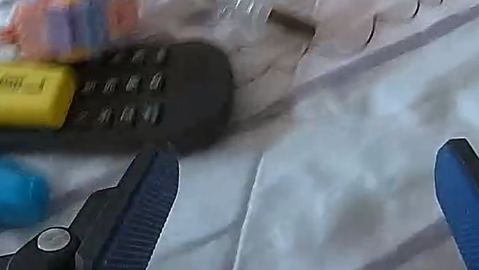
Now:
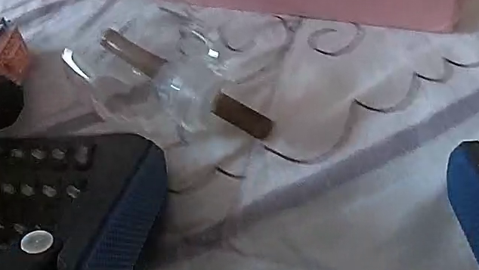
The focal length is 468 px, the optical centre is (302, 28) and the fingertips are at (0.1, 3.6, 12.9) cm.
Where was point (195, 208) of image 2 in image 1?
[257, 93]
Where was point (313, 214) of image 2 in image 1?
[352, 89]
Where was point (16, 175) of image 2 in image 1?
[98, 75]
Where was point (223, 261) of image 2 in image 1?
[283, 128]
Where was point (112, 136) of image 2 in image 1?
[184, 45]
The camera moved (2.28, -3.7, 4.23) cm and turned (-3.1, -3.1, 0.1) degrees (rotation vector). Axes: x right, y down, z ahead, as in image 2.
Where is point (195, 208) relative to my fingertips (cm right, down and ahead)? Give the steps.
Match in image 1: (257, 93)
Lens distortion: too large to triangulate
Depth ≈ 12.2 cm
Right of the camera ≈ -3.0 cm
Down from the camera ≈ 5.0 cm
Offset = (right, down, depth) − fingertips = (-3.0, 5.0, 12.2) − (0.1, 3.6, 12.9) = (-3.1, 1.4, -0.7) cm
If I closed now, would that point be between the fingertips? maybe
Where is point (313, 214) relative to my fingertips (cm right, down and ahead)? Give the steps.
Match in image 1: (352, 89)
Lens distortion: significant, but it mostly cancels in the depth
With the camera's turn undone = (352, 89) rotated by (3.1, 3.1, -0.1) degrees = (378, 64)
Shift in y = 64 − 214 = -150 px
Pixels from centre = 64 − 28 = 36 px
Depth = (focal length × move down − pixels from centre × move ahead) / shift = (468 × (-3.7) − 36 × 4.23) / (-150) = (-1731.6 − 152.28) / (-150) = -1883.88 / (-150) = 12.6 cm
Right of the camera ≈ 0.3 cm
Down from the camera ≈ 5.3 cm
Offset = (right, down, depth) − fingertips = (0.3, 5.3, 12.6) − (0.1, 3.6, 12.9) = (0.2, 1.7, -0.3) cm
If I closed now, would that point be between the fingertips? maybe
